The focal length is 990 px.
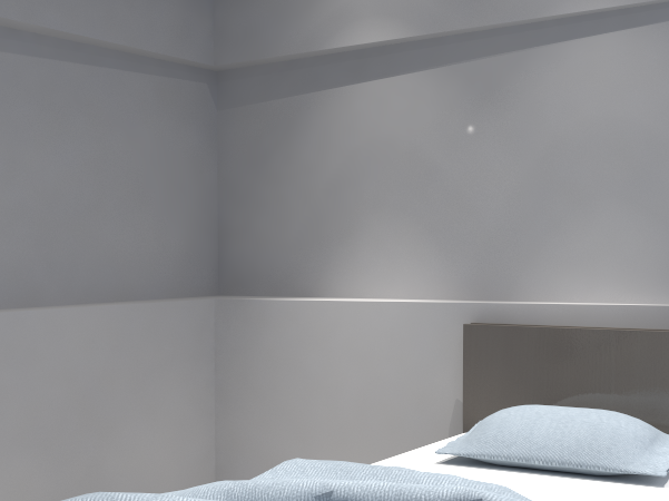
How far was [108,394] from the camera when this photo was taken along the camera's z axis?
3995mm

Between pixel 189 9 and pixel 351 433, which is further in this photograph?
pixel 189 9

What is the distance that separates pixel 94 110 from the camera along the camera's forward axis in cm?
418

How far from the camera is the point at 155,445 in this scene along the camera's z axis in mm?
4187

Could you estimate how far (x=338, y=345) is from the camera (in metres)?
4.16

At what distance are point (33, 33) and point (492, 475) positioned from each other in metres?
2.46

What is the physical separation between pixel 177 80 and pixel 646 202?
221 cm

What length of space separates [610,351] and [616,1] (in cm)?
128

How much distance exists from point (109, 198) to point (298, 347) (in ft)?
3.41

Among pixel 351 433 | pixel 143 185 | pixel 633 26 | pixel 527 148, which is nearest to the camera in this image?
pixel 633 26

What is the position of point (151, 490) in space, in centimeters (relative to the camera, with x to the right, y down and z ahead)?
(-76, 100, 417)

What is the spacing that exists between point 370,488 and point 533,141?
6.64ft

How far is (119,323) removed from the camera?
4041 mm

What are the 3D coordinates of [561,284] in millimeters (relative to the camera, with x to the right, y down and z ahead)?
(872, 129, 3805)

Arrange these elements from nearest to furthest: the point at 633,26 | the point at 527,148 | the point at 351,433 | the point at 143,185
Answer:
1. the point at 633,26
2. the point at 527,148
3. the point at 351,433
4. the point at 143,185

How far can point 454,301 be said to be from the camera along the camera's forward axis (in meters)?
4.01

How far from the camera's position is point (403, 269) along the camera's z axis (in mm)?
4216

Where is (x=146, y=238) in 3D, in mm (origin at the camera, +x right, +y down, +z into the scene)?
(-844, -53, 4432)

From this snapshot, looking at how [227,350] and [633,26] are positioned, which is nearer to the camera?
[633,26]

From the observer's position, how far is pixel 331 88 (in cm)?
442

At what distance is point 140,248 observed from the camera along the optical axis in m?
4.40

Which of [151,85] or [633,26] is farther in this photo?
[151,85]

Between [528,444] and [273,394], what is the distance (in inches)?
59.5
